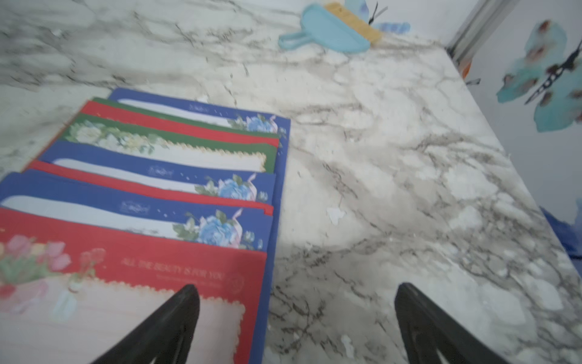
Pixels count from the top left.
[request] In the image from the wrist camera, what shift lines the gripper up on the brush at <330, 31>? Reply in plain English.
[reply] The offset is 2.1 in to the right and 5.4 in up.
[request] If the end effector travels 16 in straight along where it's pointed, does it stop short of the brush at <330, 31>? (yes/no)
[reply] No.
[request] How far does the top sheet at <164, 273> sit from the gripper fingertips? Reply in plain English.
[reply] 3.4 in in a straight line.
